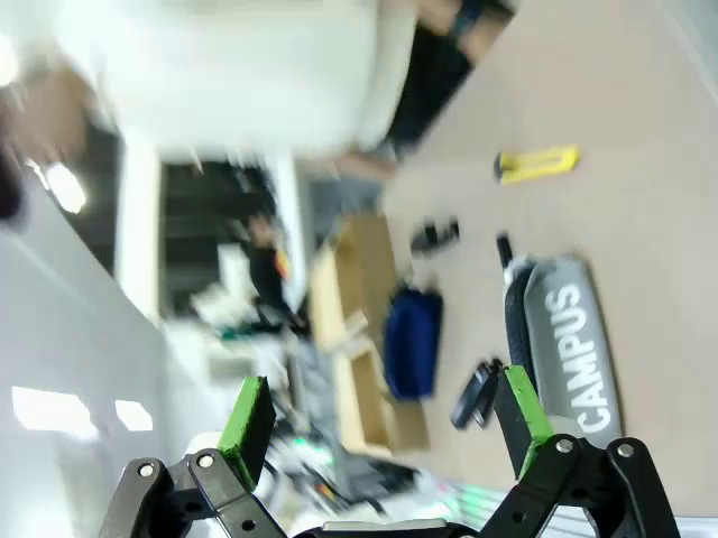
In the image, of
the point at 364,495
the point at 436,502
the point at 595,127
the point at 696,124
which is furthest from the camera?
the point at 364,495

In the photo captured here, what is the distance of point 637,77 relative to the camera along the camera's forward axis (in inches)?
11.34

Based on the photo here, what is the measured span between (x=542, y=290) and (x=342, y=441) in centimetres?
84.0

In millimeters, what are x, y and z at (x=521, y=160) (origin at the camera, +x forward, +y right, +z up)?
(474, 204, 147)

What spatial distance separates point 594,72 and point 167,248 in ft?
20.20

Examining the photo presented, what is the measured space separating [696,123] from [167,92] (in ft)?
2.33

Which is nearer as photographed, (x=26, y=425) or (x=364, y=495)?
(x=26, y=425)

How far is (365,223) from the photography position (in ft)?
2.96

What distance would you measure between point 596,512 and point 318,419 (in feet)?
8.96

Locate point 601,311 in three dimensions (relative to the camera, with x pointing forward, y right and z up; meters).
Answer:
(0.368, 0.250, -0.035)

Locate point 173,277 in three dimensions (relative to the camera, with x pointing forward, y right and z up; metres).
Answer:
(5.715, -2.794, -0.003)

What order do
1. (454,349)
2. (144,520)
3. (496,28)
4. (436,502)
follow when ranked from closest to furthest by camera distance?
(144,520) < (496,28) < (454,349) < (436,502)

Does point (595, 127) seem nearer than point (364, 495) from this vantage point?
Yes

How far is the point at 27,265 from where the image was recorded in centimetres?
200.4

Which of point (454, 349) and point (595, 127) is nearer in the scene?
point (595, 127)

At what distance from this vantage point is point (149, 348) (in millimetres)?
5031

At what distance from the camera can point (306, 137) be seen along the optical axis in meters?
0.72

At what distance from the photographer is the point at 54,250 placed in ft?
7.97

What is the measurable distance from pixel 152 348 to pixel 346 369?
201.16 inches

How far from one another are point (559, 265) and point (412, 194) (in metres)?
0.43

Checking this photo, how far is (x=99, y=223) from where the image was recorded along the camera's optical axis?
16.595 ft

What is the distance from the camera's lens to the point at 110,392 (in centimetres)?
328.1

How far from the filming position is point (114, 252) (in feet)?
17.02
